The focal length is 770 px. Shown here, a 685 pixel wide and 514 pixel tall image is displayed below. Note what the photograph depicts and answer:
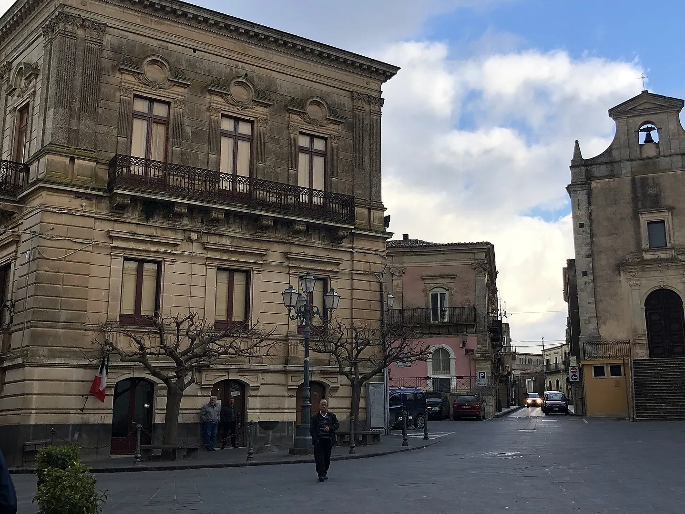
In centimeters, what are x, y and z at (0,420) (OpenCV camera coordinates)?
(-943, 450, 2207)

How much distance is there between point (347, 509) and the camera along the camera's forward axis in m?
11.0

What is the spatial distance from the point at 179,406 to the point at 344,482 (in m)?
9.28

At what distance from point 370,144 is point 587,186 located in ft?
58.4

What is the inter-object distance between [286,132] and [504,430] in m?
14.8

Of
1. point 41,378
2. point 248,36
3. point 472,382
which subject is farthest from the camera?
point 472,382

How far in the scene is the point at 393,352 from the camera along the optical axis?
2682 centimetres

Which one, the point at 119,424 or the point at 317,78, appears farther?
the point at 317,78

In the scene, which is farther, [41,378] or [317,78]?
[317,78]

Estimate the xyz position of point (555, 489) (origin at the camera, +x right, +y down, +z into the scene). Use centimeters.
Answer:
(352, 385, 1267)

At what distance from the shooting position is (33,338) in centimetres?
2165

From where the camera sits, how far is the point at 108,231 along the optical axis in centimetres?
2344

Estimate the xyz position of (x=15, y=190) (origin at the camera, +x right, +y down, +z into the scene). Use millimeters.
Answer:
(-9791, -2008, 23738)

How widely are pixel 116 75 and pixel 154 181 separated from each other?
3.63 metres

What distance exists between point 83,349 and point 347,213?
10.1 metres

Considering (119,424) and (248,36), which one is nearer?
(119,424)

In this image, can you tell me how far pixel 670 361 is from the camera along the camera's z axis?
38249 millimetres

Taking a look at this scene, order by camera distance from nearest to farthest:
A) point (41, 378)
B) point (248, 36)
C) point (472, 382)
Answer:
point (41, 378), point (248, 36), point (472, 382)

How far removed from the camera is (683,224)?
131 feet

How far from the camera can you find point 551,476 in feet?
47.8

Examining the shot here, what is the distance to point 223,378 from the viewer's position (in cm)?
2448

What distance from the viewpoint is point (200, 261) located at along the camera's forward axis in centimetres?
2481

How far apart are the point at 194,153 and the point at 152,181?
2.08 m
